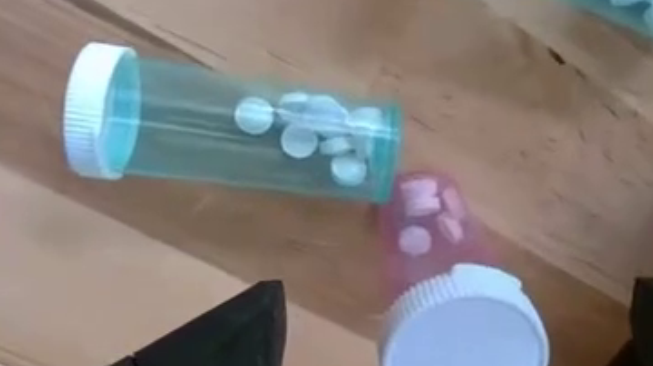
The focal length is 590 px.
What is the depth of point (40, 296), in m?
0.146
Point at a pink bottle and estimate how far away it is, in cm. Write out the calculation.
Position in the image: (463, 343)
Edge pixels: (390, 300), (528, 300)
Size in the image = 528 - 390 = 138 px
Physical size ~ 2.1 cm
Depth = focal length * physical size / size in the image = 590 * 2.1 / 138 = 9.0 cm
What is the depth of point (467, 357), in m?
0.091
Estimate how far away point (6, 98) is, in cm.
12.8
